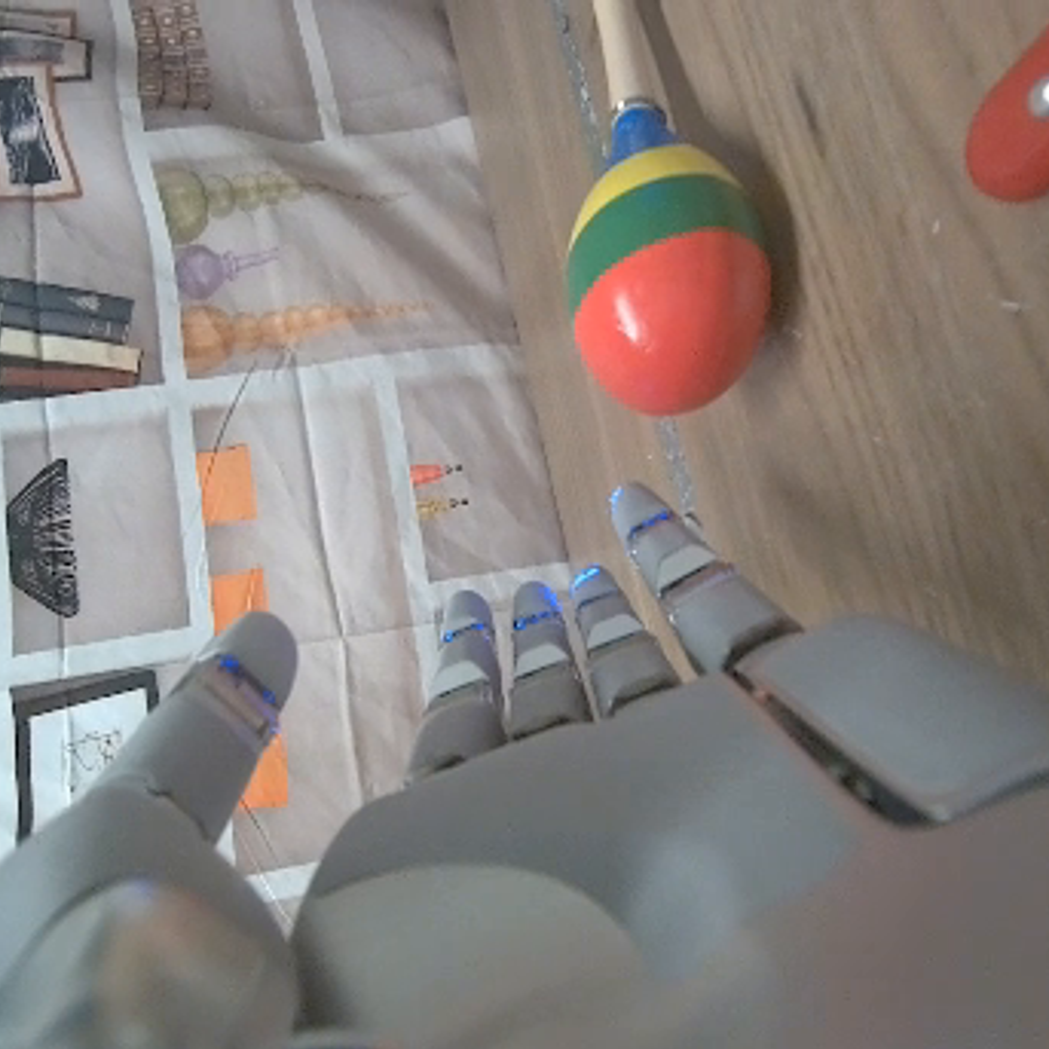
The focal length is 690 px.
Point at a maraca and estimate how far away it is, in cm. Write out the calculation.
Location: (665, 249)
Edge pixels: (582, 207), (750, 207)
Apparent size = 750 - 582 = 168 px
True size: about 4.3 cm
Depth = focal length * true size / apparent size = 690 * 4.3 / 168 = 17.7 cm
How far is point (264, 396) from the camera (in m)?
0.535
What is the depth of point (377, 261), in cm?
56.5
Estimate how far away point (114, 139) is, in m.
0.568
